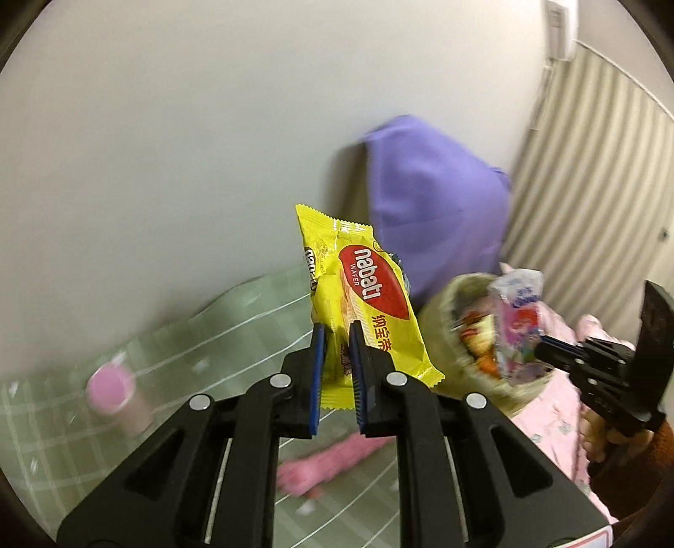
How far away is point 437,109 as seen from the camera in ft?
1.301

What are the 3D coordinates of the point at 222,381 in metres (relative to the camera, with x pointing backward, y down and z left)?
(-0.258, 0.125, 0.126)

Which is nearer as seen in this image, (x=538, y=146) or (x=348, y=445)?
(x=348, y=445)

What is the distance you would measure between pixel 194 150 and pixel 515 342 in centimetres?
33.4

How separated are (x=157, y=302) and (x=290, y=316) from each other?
16.1 centimetres

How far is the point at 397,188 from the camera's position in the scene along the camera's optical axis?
342mm

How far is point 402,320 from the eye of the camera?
13.9 centimetres

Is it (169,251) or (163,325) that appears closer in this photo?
(169,251)

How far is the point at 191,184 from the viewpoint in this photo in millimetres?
206

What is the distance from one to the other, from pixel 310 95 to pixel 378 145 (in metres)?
0.110

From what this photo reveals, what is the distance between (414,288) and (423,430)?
35.3 cm

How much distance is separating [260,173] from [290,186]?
4.8 centimetres

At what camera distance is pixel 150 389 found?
214 millimetres

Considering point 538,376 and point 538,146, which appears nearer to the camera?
point 538,376

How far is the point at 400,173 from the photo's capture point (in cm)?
33.2

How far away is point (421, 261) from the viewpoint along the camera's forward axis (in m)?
0.392

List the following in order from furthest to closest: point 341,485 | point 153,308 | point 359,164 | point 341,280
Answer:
point 359,164
point 153,308
point 341,485
point 341,280

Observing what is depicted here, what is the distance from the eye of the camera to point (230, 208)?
25.5 centimetres

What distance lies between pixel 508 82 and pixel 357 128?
81.4 centimetres

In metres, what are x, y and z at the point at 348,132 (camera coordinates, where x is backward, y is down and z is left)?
(-0.302, -0.179, -0.019)

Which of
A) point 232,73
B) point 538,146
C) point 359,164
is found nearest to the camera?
point 232,73

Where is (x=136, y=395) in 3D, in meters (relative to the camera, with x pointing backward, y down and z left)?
(-0.168, 0.115, 0.183)

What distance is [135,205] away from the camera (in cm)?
17.4
